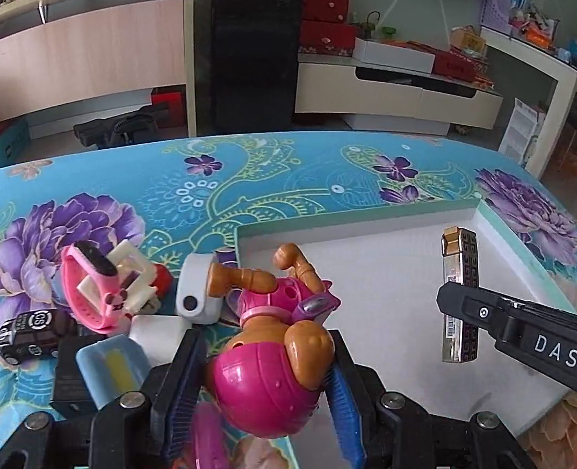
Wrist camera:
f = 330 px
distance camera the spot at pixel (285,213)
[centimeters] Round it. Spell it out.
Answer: Thirty-three centimetres
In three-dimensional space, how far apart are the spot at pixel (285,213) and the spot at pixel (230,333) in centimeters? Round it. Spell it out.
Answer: Fifteen centimetres
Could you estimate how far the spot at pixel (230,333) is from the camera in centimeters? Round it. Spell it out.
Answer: Twenty-three centimetres
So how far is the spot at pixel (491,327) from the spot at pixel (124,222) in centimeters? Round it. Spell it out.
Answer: Thirty-two centimetres
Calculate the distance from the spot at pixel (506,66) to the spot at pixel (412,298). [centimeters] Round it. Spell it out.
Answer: Two hundred thirty-two centimetres
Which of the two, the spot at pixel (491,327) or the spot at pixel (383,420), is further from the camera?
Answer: The spot at pixel (491,327)
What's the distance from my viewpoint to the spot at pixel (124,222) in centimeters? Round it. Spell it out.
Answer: Thirty centimetres
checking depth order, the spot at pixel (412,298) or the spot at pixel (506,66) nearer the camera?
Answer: The spot at pixel (412,298)
